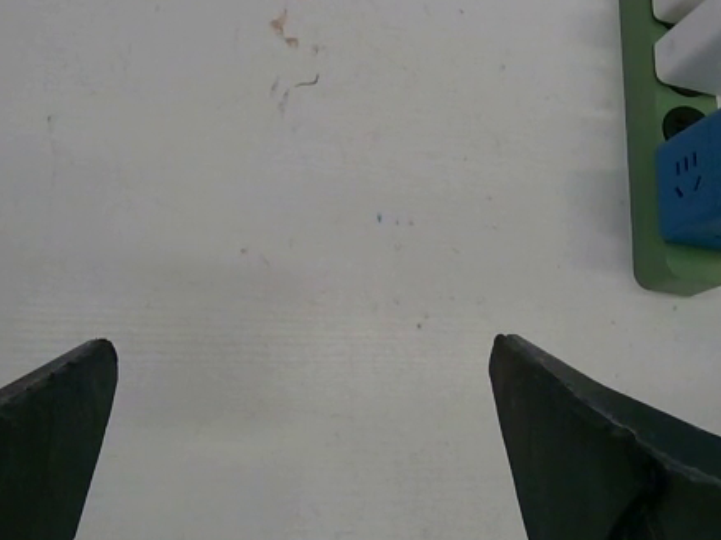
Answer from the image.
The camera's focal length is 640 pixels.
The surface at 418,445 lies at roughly 13 in from the camera.
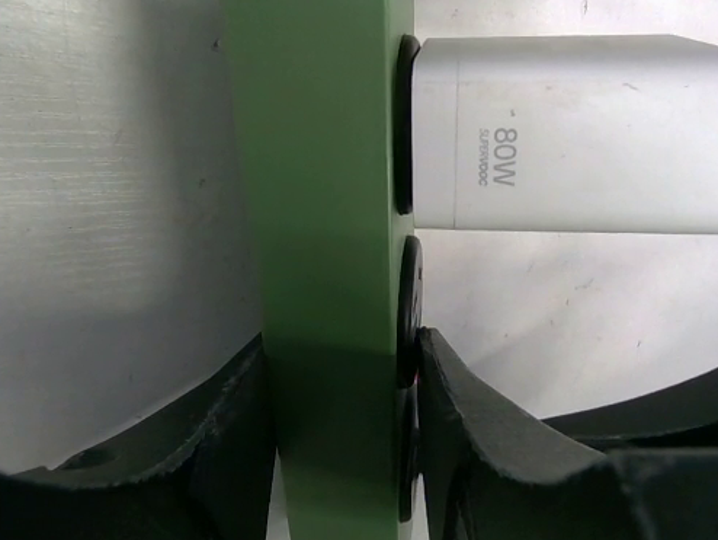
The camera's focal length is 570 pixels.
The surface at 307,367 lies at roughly 5 in from the camera.
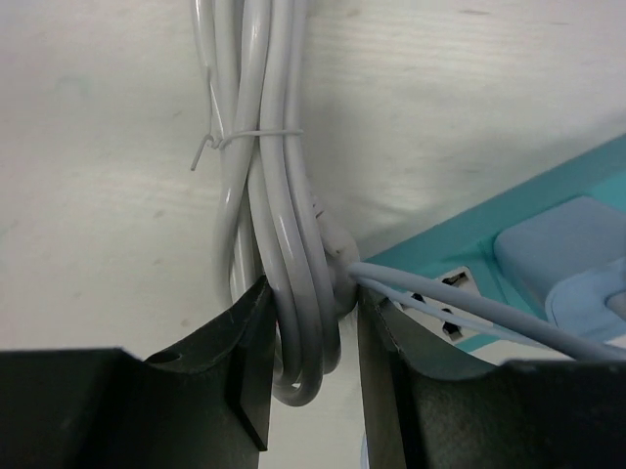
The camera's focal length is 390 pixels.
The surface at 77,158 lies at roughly 7 in from the camera.
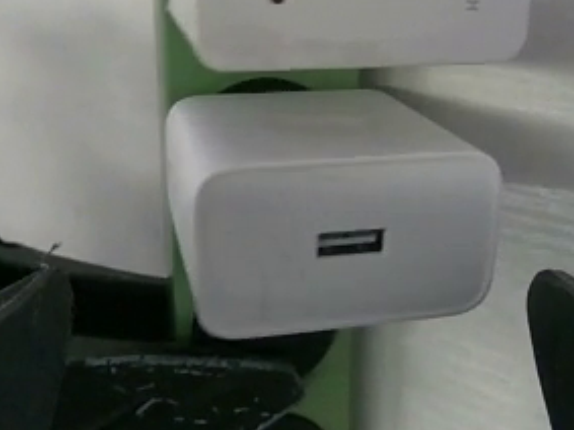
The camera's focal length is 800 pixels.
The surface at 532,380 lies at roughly 8 in from the camera.
